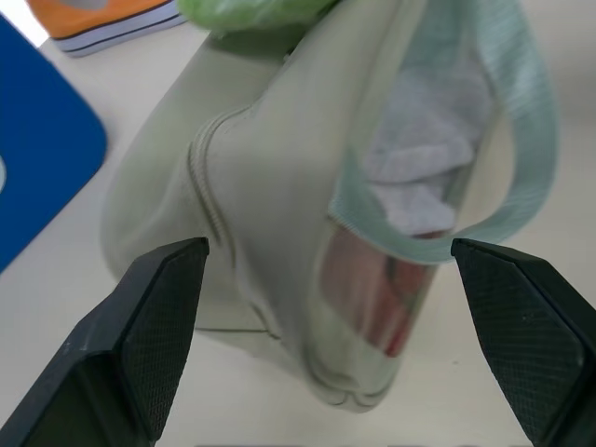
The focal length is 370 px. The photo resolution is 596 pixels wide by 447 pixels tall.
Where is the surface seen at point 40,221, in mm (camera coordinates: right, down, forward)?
(-238, -3, 335)

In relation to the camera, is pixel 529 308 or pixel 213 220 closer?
pixel 529 308

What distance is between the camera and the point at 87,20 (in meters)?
0.474

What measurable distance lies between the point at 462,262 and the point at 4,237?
14.67 inches

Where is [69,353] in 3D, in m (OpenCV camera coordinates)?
(-0.036, 0.020, 0.057)

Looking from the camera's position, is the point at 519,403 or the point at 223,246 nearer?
the point at 519,403

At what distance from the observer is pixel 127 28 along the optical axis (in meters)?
0.474

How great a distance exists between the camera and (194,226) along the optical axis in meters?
0.113

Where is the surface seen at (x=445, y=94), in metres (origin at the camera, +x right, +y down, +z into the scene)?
(0.081, -0.072, 0.202)

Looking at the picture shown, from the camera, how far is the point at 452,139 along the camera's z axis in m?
0.205

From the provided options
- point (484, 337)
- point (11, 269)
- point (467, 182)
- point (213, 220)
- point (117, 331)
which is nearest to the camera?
point (117, 331)

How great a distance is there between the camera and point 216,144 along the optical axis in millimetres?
98

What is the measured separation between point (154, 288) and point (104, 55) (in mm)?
534

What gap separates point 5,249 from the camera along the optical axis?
323 millimetres

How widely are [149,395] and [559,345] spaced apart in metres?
0.073

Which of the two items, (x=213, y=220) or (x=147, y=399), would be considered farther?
(x=213, y=220)

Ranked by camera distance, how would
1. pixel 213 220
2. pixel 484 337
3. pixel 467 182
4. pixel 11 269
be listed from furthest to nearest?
pixel 11 269 > pixel 467 182 > pixel 213 220 > pixel 484 337

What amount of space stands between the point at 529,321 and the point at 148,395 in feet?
0.239

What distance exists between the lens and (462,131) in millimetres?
205

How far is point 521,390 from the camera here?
0.241 feet

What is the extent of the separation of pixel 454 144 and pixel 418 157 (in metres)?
0.022

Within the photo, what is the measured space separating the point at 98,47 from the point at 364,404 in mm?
551

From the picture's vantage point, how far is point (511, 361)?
0.250 ft
